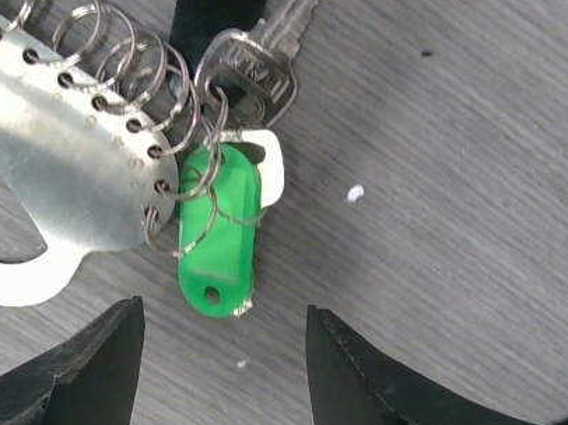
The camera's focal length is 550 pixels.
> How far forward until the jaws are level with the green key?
~0.011 m.
